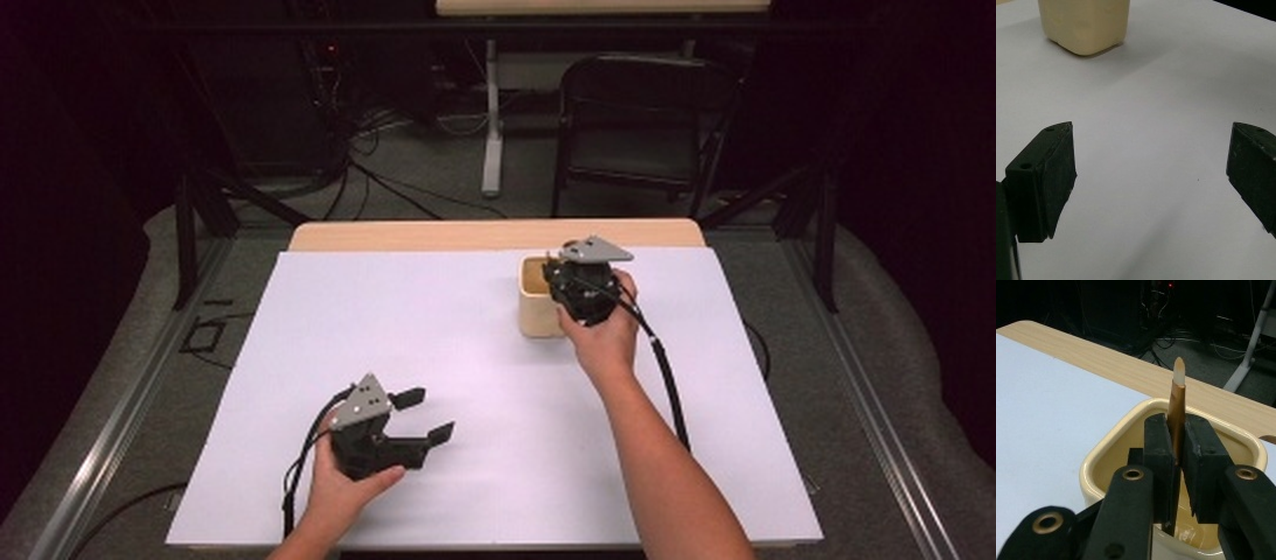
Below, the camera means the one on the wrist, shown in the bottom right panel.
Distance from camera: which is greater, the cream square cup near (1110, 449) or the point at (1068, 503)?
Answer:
point at (1068, 503)
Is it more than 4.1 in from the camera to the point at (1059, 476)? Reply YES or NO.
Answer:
YES.
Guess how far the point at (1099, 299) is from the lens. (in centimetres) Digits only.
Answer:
148
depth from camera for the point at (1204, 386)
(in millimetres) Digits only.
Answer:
398
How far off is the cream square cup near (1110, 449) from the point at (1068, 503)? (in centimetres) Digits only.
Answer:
12
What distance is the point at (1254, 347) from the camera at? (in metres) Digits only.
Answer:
1.43
